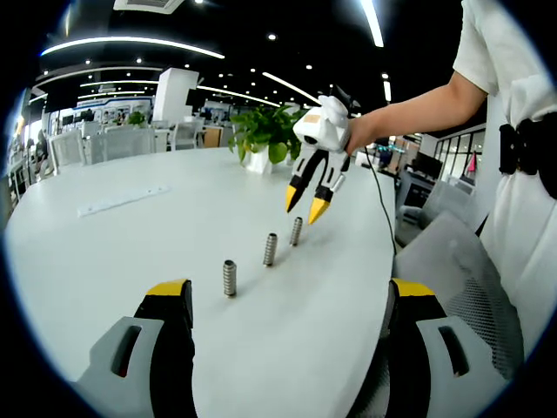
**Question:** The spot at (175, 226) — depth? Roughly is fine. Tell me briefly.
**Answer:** Maybe 323 millimetres.

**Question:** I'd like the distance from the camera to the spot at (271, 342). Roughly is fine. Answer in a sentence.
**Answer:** I'd estimate 166 millimetres.

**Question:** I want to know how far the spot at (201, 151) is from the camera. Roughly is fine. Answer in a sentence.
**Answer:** That's 1028 millimetres.

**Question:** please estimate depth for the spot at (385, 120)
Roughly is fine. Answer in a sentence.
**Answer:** I'd say 271 millimetres.

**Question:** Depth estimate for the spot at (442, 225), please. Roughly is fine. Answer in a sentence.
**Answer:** The spot at (442, 225) sits about 260 millimetres away.

